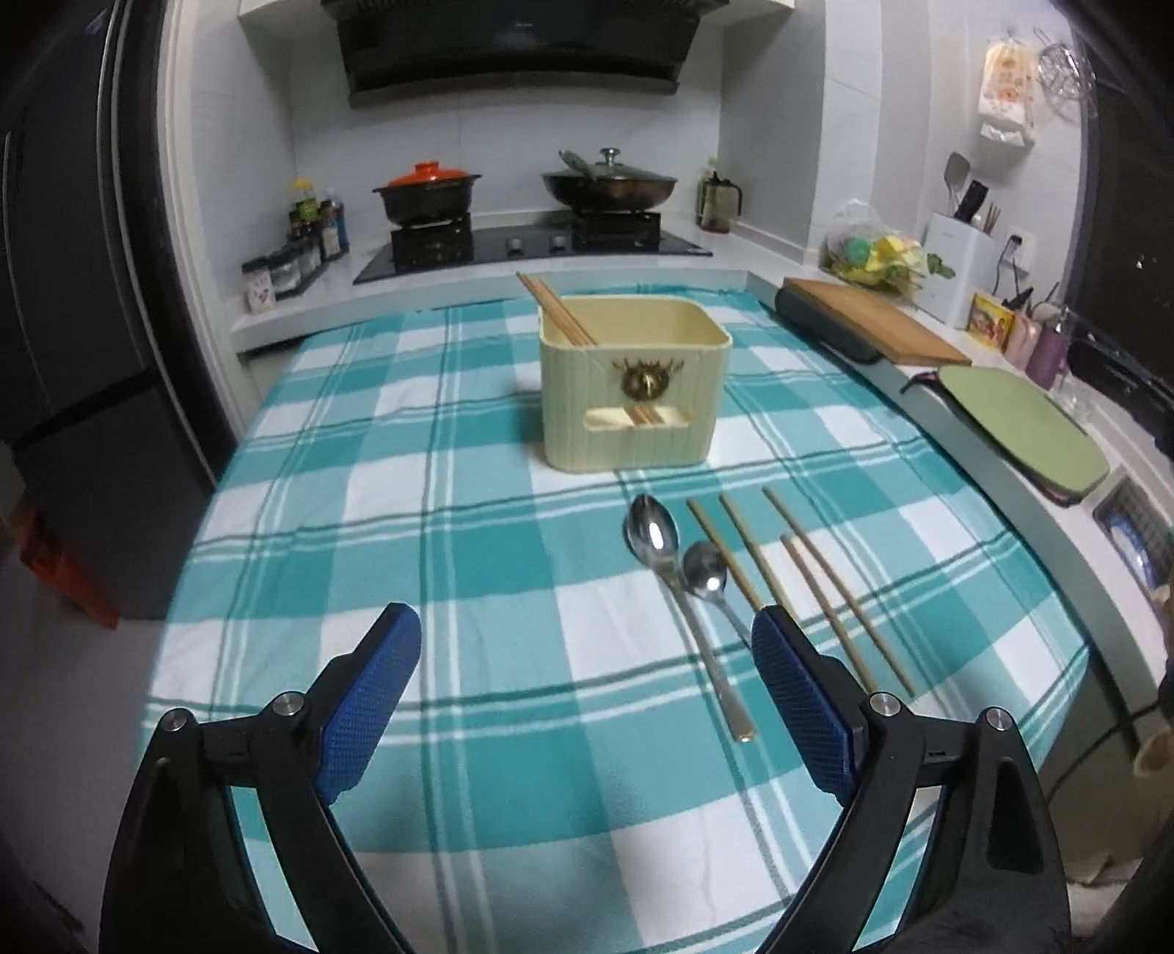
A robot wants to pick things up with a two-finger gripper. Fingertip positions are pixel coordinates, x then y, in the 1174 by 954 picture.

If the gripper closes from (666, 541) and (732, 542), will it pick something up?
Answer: No

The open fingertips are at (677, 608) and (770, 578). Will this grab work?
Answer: No

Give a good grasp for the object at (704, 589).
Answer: [[659, 586], [741, 558]]

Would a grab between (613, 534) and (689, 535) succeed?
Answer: Yes

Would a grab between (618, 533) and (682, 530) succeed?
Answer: Yes

